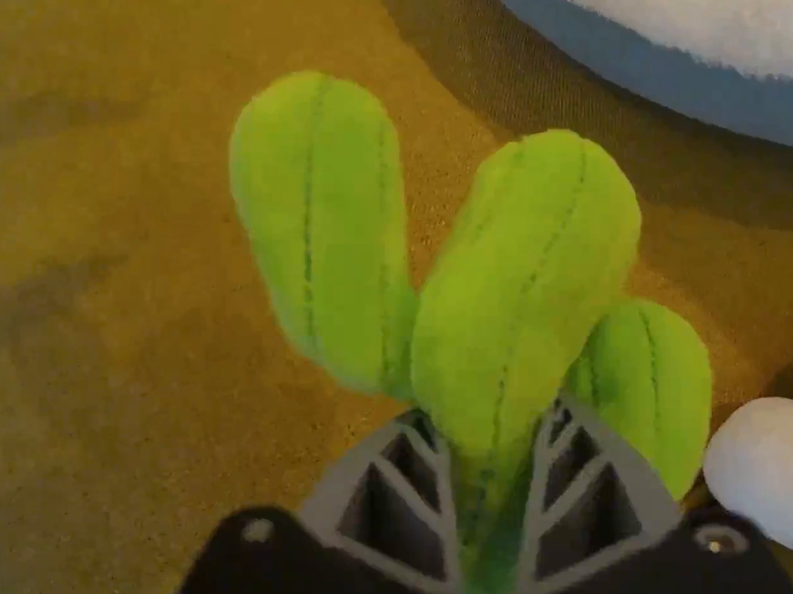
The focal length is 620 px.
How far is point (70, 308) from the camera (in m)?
0.254
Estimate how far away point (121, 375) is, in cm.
23.9
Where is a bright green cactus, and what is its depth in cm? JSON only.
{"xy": [523, 312], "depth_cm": 9.9}
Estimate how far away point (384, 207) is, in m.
0.102
